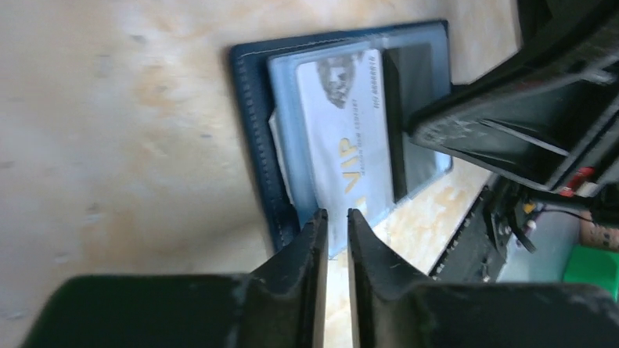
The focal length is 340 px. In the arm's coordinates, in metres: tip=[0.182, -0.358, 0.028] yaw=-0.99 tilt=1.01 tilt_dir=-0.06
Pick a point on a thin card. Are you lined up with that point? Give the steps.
Thin card: pixel (340, 80)
Where the gripper would land if it went straight down: (312, 210)
Offset right in the image ≈ 0.006 m
Offset up in the image ≈ 0.060 m
Image right, in the arm's axes = (cos(yaw), sin(yaw)) = (cos(-0.99), sin(-0.99)) = (0.549, -0.836)
Image up, in the arm's axes = (-sin(yaw), cos(yaw)) = (0.836, 0.549)
Move = offset right × image right + offset up × image up = 0.006 × (0.549, -0.836) + 0.060 × (0.836, 0.549) = (0.053, 0.028) m
Target = tip + move = (0.182, -0.358) + (0.053, 0.028) = (0.235, -0.330) m
Distance to move = √(0.053² + 0.028²) = 0.060 m
Lined up (within 0.02 m)? 0.060 ≥ 0.02, so no
